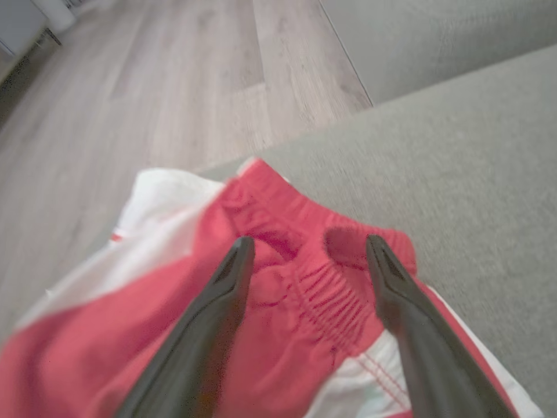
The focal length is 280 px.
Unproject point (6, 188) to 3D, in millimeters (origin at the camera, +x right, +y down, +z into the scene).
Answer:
(-1114, -84, 1239)

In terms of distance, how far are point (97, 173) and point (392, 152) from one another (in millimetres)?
1117

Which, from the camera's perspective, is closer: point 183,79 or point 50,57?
point 183,79

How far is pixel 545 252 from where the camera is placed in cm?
12.6

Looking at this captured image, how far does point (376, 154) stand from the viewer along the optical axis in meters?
0.20

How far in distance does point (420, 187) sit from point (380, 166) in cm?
3.3

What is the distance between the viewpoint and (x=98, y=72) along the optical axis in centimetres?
159.7

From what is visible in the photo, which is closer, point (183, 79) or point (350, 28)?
point (350, 28)

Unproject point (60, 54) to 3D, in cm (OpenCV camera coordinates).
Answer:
(-144.9, -102.9, 201.8)

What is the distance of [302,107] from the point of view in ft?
2.89

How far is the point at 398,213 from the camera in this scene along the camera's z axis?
169 mm

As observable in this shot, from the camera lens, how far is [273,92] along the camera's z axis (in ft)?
3.18

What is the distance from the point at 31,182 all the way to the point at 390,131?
1.44 metres

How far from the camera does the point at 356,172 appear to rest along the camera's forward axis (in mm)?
200

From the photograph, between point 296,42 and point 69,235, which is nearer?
point 69,235

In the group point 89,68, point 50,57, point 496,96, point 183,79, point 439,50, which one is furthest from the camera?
point 50,57

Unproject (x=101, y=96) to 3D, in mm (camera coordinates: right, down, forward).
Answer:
(-815, -521, 1404)

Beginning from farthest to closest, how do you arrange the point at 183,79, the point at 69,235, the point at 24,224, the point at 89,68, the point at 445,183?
the point at 89,68 → the point at 183,79 → the point at 24,224 → the point at 69,235 → the point at 445,183

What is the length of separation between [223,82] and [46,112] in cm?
104.9

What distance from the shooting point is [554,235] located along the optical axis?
12.8 centimetres

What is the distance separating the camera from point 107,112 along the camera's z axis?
129.3 cm

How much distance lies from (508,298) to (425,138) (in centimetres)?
12.0

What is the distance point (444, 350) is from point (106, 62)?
2023 millimetres
